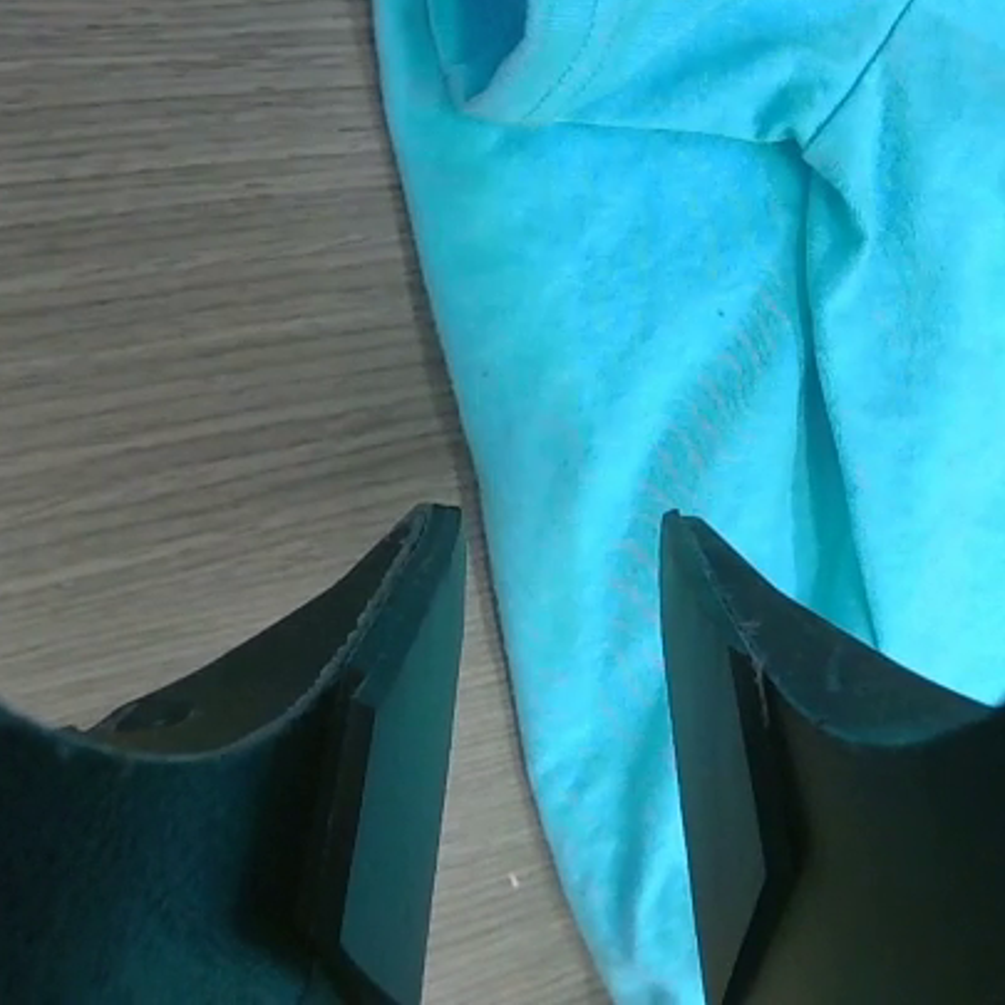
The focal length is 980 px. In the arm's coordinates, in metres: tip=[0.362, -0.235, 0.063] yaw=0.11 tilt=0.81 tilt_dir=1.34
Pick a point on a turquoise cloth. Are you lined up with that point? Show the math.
Turquoise cloth: pixel (772, 100)
Spot straight below the gripper: (494, 488)
Error right in the image ≈ 0.053 m
Error up in the image ≈ 0.073 m
Image right, in the arm's axes = (cos(yaw), sin(yaw)) = (cos(0.11), sin(0.11)) = (0.994, 0.110)
Image up, in the arm's axes = (-sin(yaw), cos(yaw)) = (-0.110, 0.994)
Move = error right × image right + error up × image up = 0.053 × (0.994, 0.110) + 0.073 × (-0.110, 0.994) = (0.045, 0.078) m
New position = tip + move = (0.362, -0.235) + (0.045, 0.078) = (0.407, -0.157) m
Length of the move = √(0.045² + 0.078²) = 0.090 m
Lined up (within 0.02 m)? 0.090 ≥ 0.02, so no
